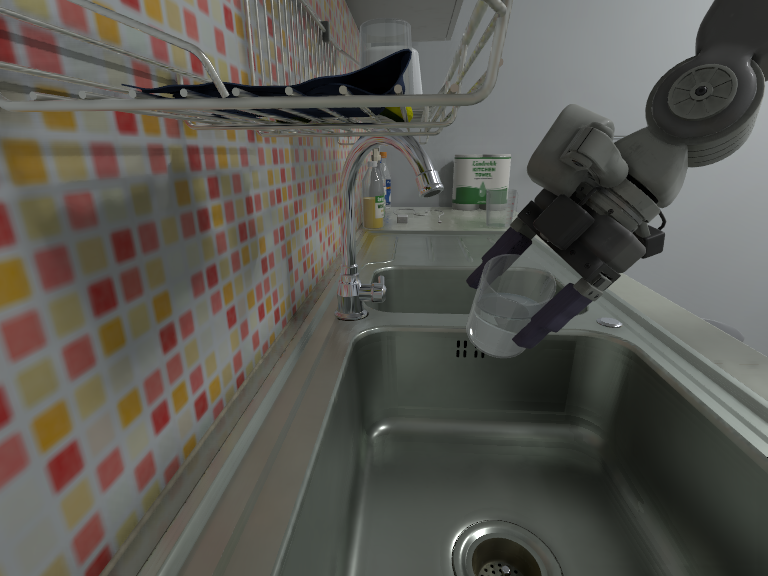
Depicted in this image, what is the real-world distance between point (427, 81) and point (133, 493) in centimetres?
173.6

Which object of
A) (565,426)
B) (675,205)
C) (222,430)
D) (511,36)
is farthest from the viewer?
(675,205)

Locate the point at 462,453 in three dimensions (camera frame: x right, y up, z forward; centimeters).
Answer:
(11.1, -23.4, 56.8)

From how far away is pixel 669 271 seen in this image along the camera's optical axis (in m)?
1.827

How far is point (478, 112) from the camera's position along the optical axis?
5.493ft

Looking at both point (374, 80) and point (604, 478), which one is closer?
point (374, 80)

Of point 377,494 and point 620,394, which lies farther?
point 620,394

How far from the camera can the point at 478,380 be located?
1.955 ft

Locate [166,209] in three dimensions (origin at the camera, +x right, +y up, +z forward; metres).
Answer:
(-0.157, 0.057, 0.290)

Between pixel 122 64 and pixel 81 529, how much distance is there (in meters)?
0.269

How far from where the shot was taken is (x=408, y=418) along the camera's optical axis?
2.029 ft

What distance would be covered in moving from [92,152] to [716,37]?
1.395ft

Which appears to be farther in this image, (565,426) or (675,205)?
(675,205)

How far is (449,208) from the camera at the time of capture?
1.759 metres

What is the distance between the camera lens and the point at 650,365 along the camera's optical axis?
48.4cm

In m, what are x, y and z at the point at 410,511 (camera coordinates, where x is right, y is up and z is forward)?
(0.032, -0.266, 0.478)

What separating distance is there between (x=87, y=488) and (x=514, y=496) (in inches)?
17.81

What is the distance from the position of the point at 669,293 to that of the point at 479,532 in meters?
1.871

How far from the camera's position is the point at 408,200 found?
1809mm

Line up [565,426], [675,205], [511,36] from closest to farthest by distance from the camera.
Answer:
1. [565,426]
2. [511,36]
3. [675,205]

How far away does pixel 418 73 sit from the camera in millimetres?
585

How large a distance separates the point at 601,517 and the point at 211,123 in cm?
57.1

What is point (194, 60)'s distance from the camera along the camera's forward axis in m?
0.323
